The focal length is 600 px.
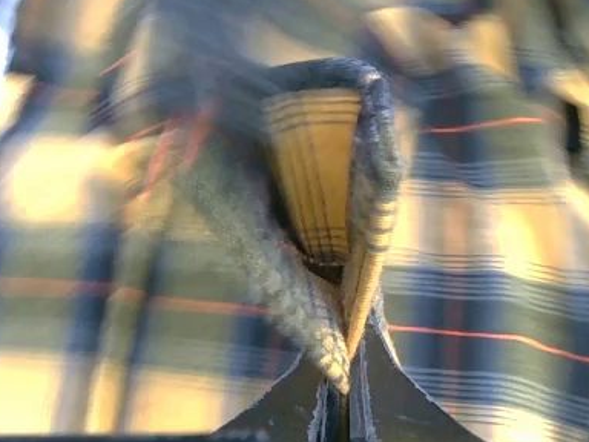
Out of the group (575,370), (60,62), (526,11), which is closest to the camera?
(575,370)

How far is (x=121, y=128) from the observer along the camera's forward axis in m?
0.380

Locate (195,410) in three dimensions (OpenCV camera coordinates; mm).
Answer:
(-55, 107, 338)

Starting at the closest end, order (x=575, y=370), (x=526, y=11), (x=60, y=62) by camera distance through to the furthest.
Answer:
(x=575, y=370), (x=526, y=11), (x=60, y=62)

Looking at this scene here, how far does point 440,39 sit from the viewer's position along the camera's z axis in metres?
0.380

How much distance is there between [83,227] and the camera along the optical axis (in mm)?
369

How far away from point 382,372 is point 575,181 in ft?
0.878

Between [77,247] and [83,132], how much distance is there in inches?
2.86

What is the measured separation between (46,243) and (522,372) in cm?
28.6

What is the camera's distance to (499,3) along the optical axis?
0.368 meters

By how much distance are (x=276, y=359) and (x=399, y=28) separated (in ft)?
0.740

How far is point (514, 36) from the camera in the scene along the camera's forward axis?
358 mm

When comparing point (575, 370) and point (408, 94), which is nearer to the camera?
point (575, 370)

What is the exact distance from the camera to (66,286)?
36.2cm

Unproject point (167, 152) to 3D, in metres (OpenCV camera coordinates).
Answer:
(-0.074, -0.040, 0.370)

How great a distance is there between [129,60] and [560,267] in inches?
11.59

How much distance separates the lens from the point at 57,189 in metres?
0.376

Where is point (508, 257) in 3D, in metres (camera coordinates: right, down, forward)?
(0.125, 0.021, 0.341)

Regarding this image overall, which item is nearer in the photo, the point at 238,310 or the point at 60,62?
the point at 238,310

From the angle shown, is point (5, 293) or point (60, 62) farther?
point (60, 62)

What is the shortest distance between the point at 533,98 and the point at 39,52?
1.055 feet

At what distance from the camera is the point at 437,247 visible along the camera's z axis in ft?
1.142

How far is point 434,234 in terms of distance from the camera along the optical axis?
35.2 cm
